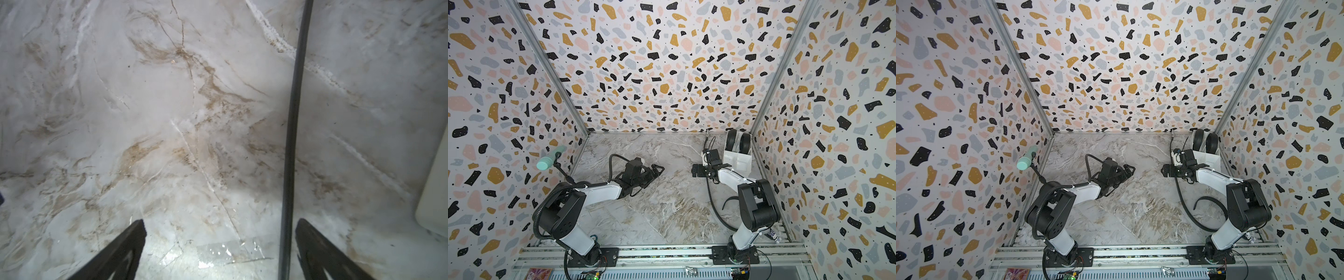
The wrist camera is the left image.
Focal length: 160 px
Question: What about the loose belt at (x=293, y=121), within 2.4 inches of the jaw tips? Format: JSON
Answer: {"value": false}

